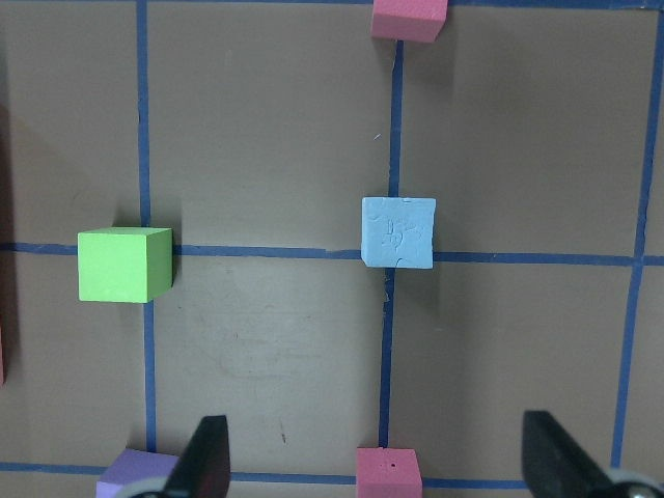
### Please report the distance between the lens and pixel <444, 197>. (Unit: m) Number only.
0.464

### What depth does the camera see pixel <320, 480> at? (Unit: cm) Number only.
50.2

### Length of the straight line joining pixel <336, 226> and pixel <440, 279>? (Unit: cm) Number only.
11.5

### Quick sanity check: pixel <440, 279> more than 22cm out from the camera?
yep

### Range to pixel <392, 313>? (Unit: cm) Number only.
47.9

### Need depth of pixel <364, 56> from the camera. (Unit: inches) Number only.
17.7

